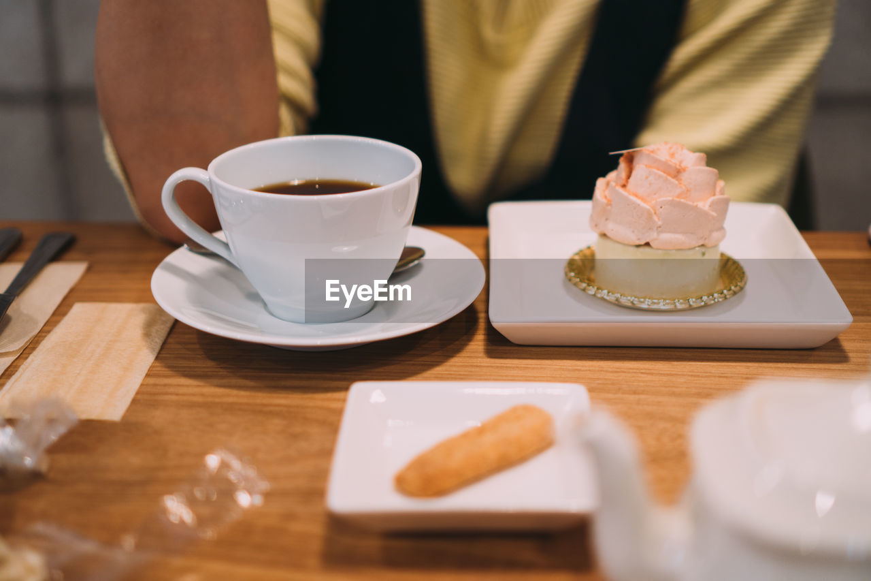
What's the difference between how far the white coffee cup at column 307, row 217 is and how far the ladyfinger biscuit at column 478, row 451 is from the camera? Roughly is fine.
It's 60 millimetres deeper.
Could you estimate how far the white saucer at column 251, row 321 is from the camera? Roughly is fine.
Estimated at 424 millimetres.
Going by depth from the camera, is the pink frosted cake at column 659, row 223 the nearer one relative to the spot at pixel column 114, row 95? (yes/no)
yes
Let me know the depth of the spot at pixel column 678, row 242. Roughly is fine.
Around 430 millimetres.
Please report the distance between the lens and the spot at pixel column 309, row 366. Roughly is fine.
I'd estimate 411 millimetres.
